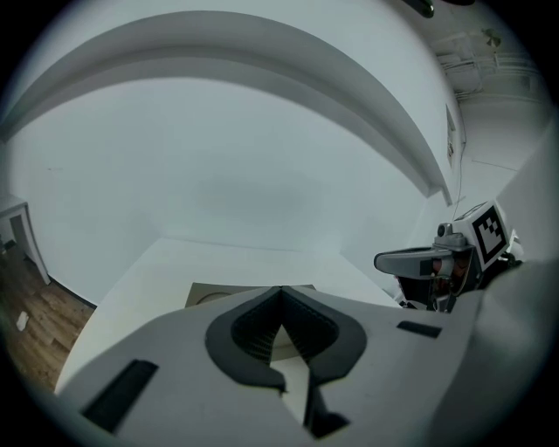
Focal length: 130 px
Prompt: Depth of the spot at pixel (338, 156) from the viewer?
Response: I'd estimate 48.4 centimeters.

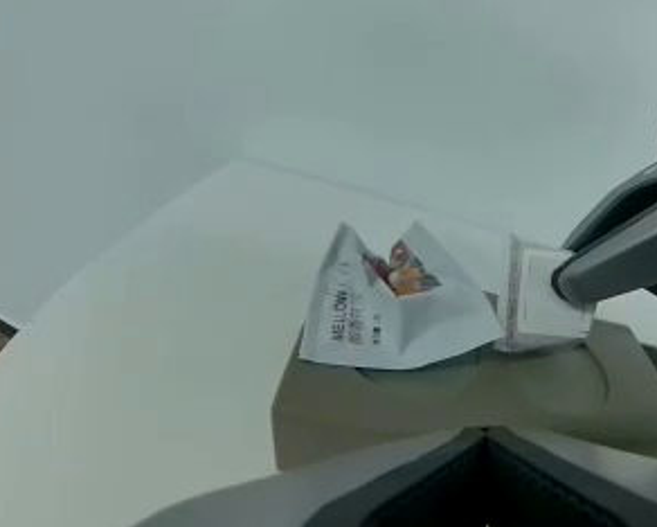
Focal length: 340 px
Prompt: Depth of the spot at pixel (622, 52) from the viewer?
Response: I'd estimate 27.9 centimeters.

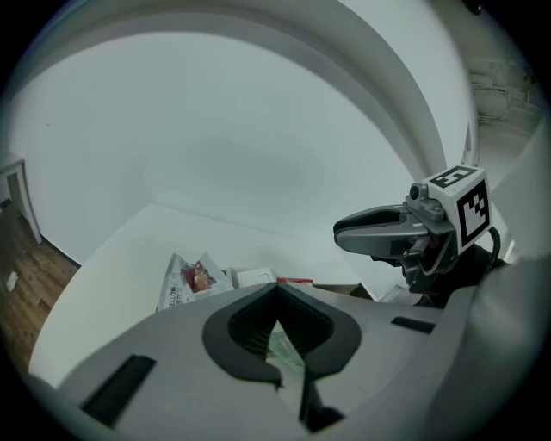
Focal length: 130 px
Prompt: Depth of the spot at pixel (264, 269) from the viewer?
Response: I'd estimate 19.2 centimeters.

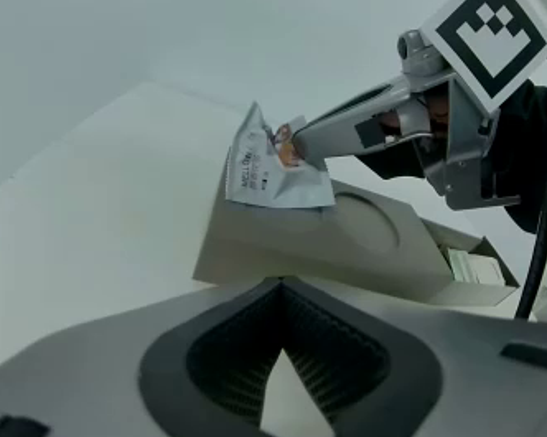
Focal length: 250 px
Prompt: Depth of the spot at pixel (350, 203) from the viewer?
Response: I'd estimate 25.7 centimeters.

